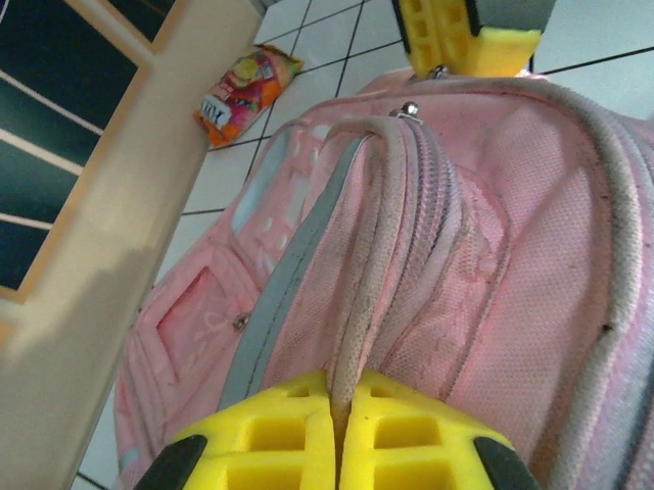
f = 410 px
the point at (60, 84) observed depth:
17 inches
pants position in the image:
Can't see any pants
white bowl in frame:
No
